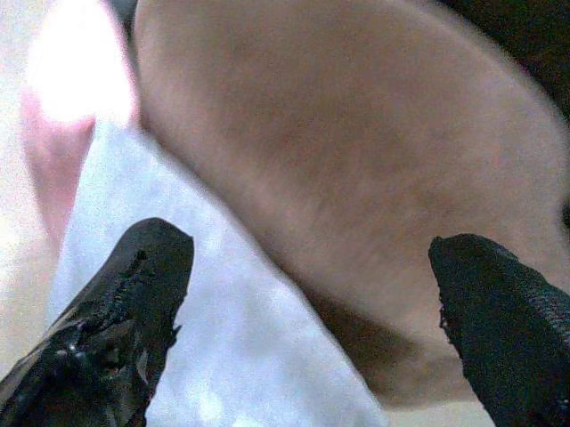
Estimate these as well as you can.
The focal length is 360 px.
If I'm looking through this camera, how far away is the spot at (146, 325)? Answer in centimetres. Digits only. 6.8
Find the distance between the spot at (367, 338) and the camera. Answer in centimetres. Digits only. 25.3
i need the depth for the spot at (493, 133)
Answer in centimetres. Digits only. 33.8
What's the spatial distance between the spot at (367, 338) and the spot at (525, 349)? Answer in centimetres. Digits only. 20.1
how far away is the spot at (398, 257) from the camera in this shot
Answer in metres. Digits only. 0.241
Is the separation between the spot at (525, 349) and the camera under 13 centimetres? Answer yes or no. yes
